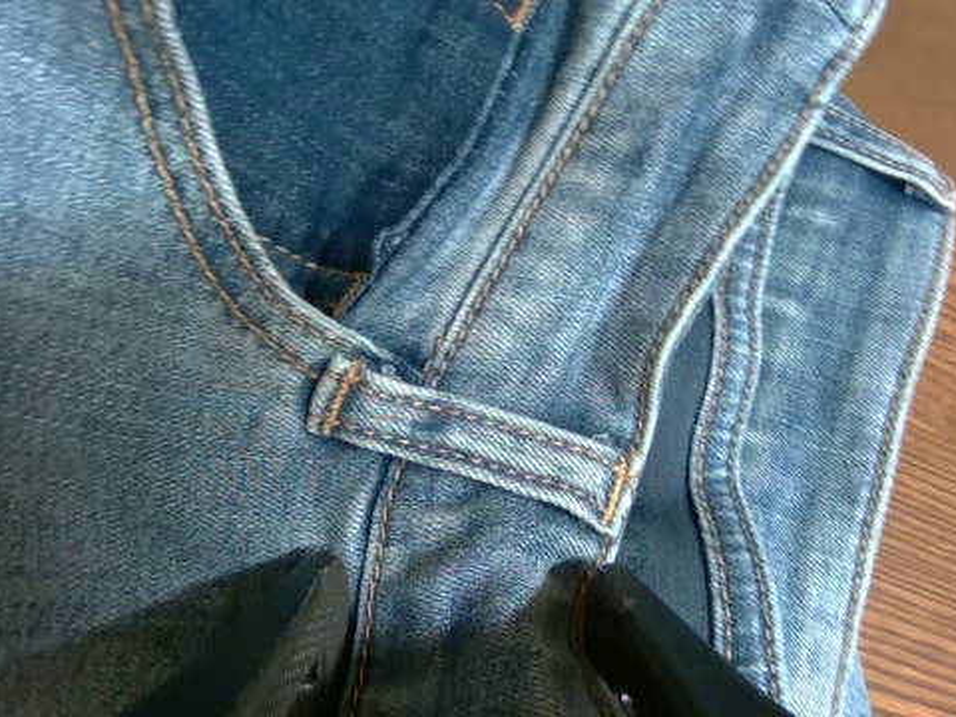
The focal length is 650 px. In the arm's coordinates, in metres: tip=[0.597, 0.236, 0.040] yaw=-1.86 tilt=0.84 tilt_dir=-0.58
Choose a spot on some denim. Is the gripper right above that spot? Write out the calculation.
Denim: pixel (245, 329)
Spot straight below the gripper: (459, 589)
Offset right in the picture ≈ -0.035 m
Offset up in the picture ≈ 0.038 m
Picture right, in the arm's axes = (cos(yaw), sin(yaw)) = (cos(-1.86), sin(-1.86)) = (-0.285, -0.958)
Picture up, in the arm's axes = (-sin(yaw), cos(yaw)) = (0.958, -0.285)
Move = offset right · picture right + offset up · picture up = -0.035 · (-0.285, -0.958) + 0.038 · (0.958, -0.285) = (0.046, 0.023) m
Goal = tip + move = (0.597, 0.236) + (0.046, 0.023) = (0.643, 0.259) m
Length of the move = √(0.046² + 0.023²) = 0.051 m
Lined up (within 0.02 m)? 0.051 ≥ 0.02, so no
